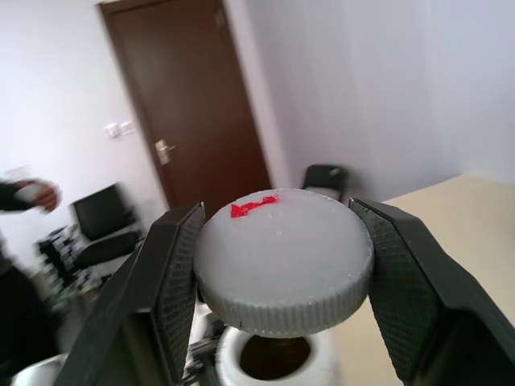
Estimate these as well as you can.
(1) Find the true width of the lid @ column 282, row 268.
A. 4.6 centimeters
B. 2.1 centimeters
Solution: A.
